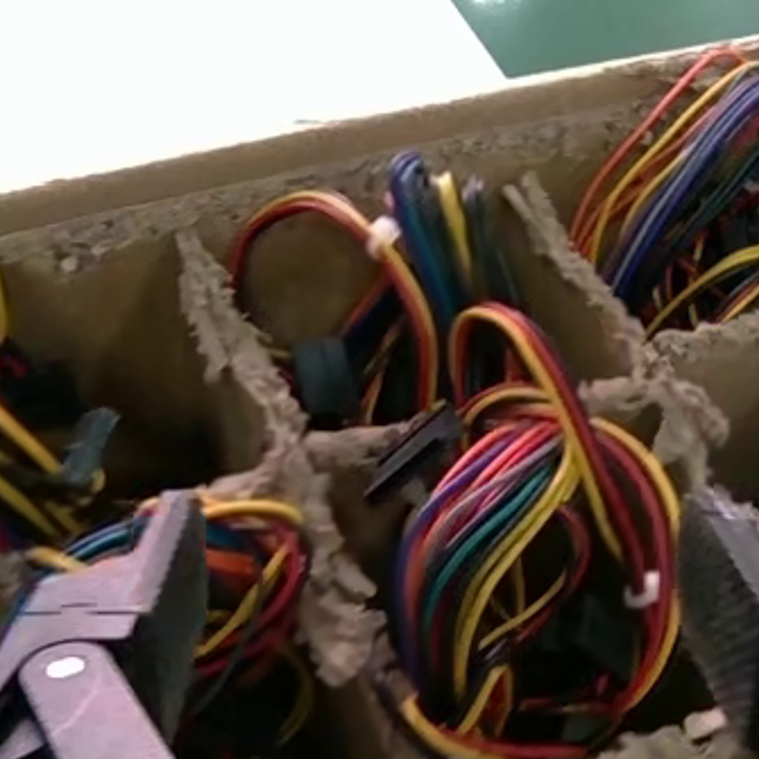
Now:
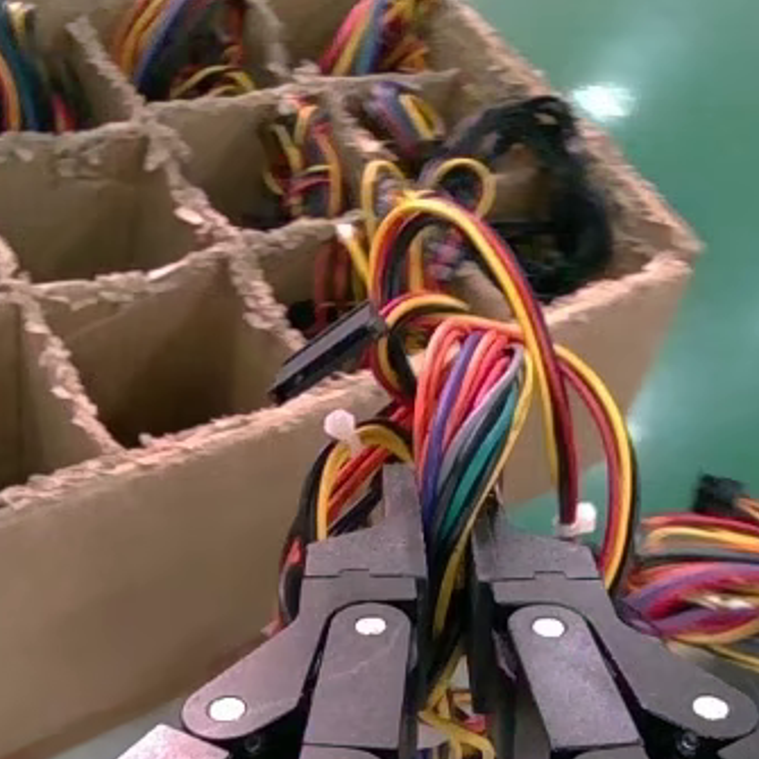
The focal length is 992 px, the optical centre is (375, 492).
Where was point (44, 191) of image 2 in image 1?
hidden
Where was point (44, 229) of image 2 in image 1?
hidden
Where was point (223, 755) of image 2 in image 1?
on the gripper
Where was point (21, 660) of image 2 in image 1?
out of view
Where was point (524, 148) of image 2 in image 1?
out of view
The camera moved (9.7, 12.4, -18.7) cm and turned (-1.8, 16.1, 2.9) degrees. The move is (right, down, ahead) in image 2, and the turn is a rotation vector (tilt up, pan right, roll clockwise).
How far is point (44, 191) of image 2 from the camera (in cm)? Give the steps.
In image 1: hidden, so can't triangulate
Depth by eye ≈ 42.3 cm
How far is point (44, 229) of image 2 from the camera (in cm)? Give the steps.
In image 1: hidden, so can't triangulate
Depth by eye ≈ 43.7 cm
